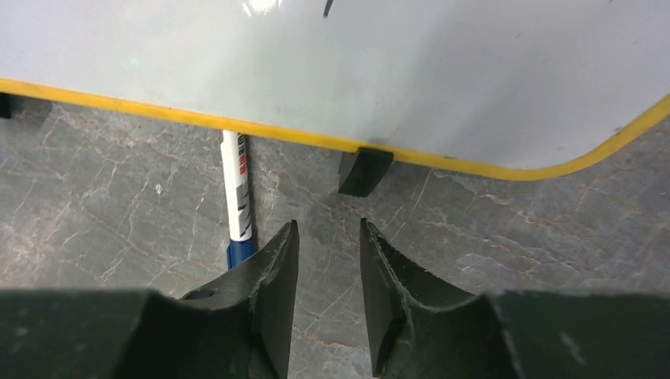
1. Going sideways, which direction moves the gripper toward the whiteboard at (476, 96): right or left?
Right
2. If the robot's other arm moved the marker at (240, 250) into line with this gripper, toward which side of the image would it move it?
Right
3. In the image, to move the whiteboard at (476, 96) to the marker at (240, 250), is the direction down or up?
Down
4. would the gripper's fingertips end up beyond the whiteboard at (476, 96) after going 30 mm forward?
Yes
